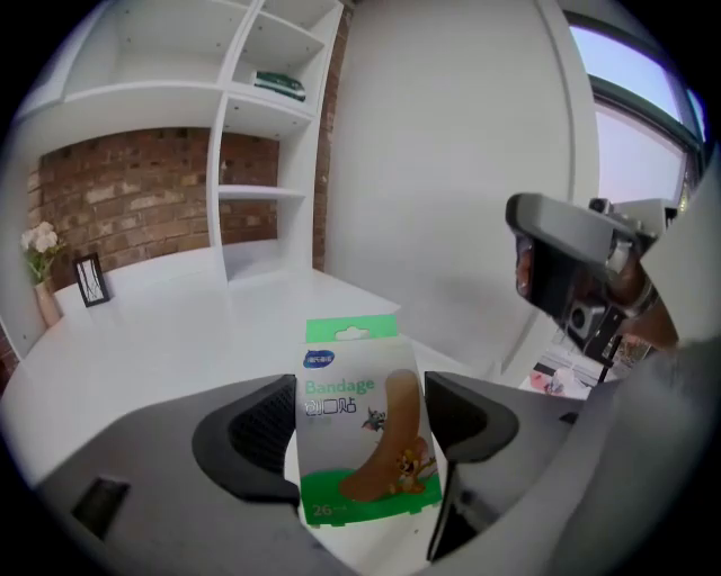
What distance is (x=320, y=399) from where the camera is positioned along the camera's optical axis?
74 millimetres

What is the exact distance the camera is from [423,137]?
0.518 meters

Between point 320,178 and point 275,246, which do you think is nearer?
point 275,246

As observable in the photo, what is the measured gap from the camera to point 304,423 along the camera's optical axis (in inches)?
2.62

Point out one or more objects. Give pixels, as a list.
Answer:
- brick wall [124,201]
- white desk [157,325]

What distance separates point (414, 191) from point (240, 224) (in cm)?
73.8

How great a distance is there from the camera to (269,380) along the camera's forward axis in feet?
0.231

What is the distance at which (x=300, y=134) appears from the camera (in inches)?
17.69

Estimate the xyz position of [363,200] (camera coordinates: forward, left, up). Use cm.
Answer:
(76.3, -0.7, 41.4)

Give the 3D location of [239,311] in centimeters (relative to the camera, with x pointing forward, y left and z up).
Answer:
(31.4, 26.0, -5.1)

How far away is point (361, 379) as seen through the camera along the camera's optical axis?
0.080 metres

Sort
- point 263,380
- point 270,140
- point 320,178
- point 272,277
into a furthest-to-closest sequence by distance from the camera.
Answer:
1. point 320,178
2. point 270,140
3. point 272,277
4. point 263,380

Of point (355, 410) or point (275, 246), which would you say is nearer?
point (355, 410)

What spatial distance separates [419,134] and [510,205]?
0.712 meters

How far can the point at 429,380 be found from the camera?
7.9 cm

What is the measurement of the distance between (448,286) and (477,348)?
28.9 cm

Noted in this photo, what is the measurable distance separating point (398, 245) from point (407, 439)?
28.13 inches

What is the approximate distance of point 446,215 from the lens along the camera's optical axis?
56.2 centimetres
